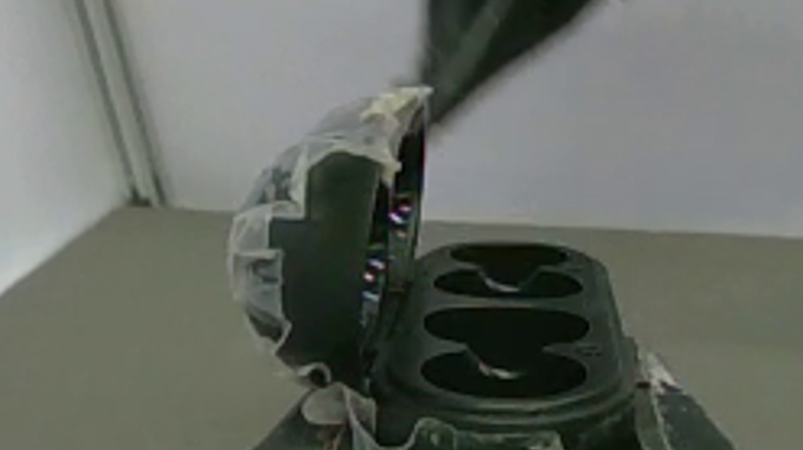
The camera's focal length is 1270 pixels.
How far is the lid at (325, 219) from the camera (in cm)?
11.3
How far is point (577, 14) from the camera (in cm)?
51.5
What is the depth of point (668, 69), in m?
0.858
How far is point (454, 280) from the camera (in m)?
0.134
